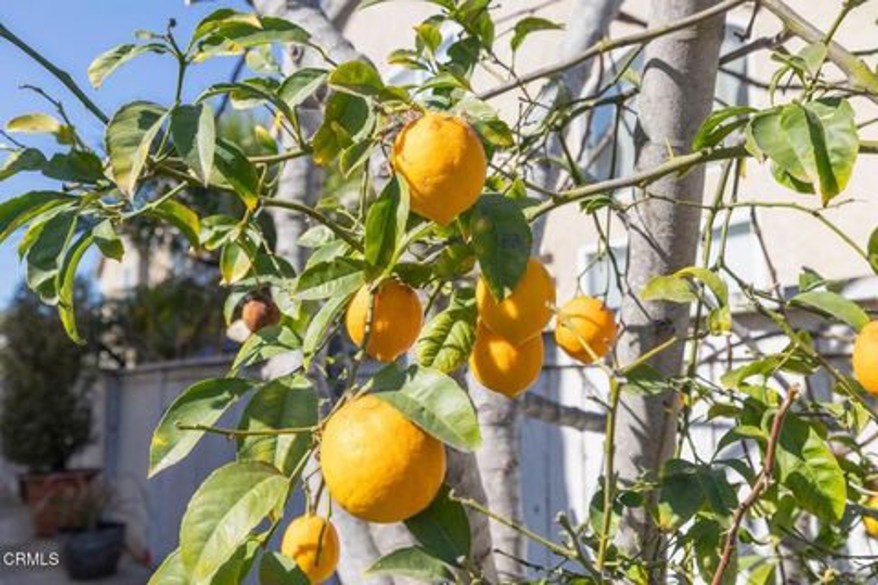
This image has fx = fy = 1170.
What width must the gripper clear to close on the ripe lemon near [379, 461]? A rough figure will do. My estimate is 8cm.
How much is the distance from the green leaf near [244, 33] to the ripe lemon near [379, 461]? A rough figure will do. That's roughly 35cm.
Compute the depth of the thin twig near [244, 432] in camera coordinates. A rough figure will do. The depth is 72cm.
Which is nearer to us in this shot, the green leaf near [244, 33] or the ripe lemon near [379, 461]? The ripe lemon is closer to the camera.
